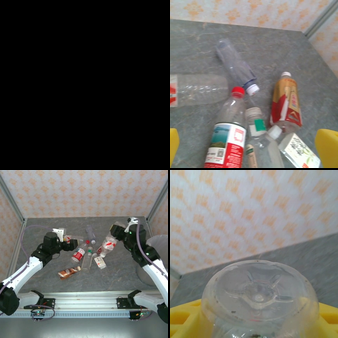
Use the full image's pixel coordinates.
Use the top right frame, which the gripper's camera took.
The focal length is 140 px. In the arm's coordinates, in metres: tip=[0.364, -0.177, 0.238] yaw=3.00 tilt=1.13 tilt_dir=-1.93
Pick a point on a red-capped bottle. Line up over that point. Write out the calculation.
Red-capped bottle: at (227, 136)
Where the gripper would land: (198, 166)
Offset right in the image ≈ 0.034 m
Offset up in the image ≈ 0.043 m
Image right, in the arm's axes = (cos(yaw), sin(yaw)) = (cos(3.00), sin(3.00)) = (-0.990, 0.141)
Image up, in the arm's axes = (-sin(yaw), cos(yaw)) = (-0.141, -0.990)
Move = offset right × image right + offset up × image up = 0.034 × (-0.990, 0.141) + 0.043 × (-0.141, -0.990) = (-0.040, -0.038) m
Target = tip + move = (0.364, -0.177) + (-0.040, -0.038) = (0.324, -0.215) m
Length of the move = √((-0.040)² + (-0.038)²) = 0.055 m
Lined up before moving (within 0.02 m)? 0.055 ≥ 0.02, so no
